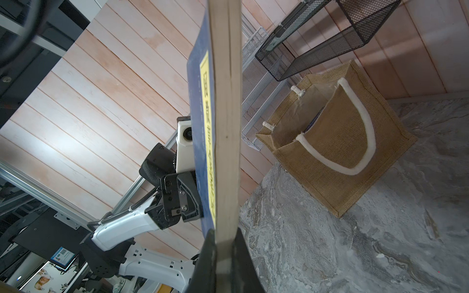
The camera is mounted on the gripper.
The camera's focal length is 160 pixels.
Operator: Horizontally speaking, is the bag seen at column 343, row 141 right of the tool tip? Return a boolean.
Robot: True
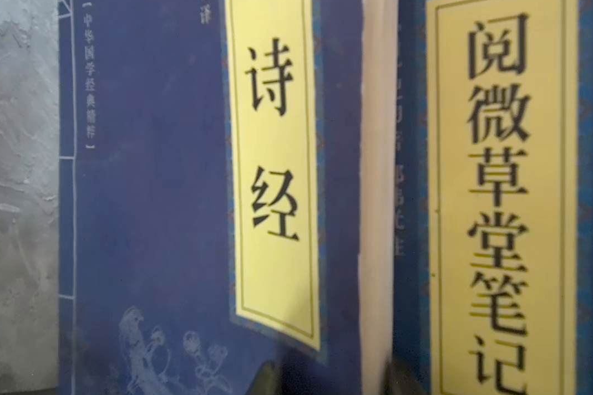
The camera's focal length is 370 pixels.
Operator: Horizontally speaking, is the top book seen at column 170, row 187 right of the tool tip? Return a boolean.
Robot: False
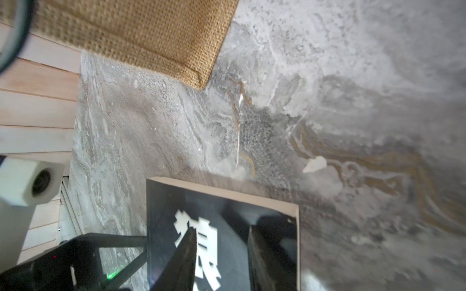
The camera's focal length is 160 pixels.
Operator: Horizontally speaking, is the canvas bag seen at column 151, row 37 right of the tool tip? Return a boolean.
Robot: False
